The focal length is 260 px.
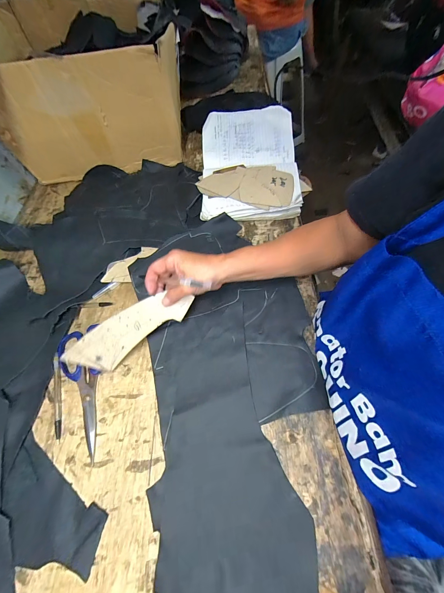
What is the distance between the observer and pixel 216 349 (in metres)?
0.409

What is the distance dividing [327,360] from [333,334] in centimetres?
3.7

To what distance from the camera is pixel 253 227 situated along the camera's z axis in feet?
1.672

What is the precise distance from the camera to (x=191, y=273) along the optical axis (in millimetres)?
361

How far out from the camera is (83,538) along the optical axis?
337 millimetres

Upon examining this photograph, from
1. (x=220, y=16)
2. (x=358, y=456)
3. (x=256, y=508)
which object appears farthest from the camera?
(x=220, y=16)

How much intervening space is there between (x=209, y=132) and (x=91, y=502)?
2.175 feet

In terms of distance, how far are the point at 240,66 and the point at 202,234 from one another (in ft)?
2.206

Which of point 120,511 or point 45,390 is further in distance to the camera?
point 45,390

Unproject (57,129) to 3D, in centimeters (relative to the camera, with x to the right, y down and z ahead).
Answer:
(-32.7, -33.6, 50.3)

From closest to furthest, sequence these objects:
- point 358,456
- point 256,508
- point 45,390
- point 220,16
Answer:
point 358,456
point 256,508
point 45,390
point 220,16

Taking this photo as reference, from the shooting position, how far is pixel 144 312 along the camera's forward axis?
1.285ft

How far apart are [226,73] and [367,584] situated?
3.576ft

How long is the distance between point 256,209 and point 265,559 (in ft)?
1.604

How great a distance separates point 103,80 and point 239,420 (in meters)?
0.588

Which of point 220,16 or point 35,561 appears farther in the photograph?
point 220,16

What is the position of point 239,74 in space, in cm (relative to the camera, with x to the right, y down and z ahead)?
(5.6, -71.3, 76.6)

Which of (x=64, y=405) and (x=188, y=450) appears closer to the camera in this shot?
(x=188, y=450)

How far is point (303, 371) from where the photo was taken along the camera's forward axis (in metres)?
0.377

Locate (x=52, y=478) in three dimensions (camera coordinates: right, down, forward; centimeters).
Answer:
(-21.4, 22.7, 36.8)

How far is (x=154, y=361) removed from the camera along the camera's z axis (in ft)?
1.362

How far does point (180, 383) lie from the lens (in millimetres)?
393

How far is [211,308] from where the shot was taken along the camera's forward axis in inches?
17.42
